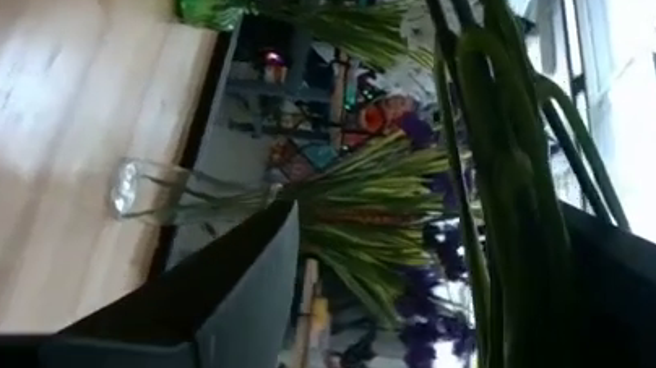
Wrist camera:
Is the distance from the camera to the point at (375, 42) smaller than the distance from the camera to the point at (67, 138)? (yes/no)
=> No
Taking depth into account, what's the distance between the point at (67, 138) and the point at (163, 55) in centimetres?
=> Roughly 17.8 centimeters in a straight line.
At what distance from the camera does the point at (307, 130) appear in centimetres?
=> Maybe 405.9 centimeters.
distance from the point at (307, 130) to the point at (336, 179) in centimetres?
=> About 362.1 centimeters apart.
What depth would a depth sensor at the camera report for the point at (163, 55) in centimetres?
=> It's 55.1 centimeters away.
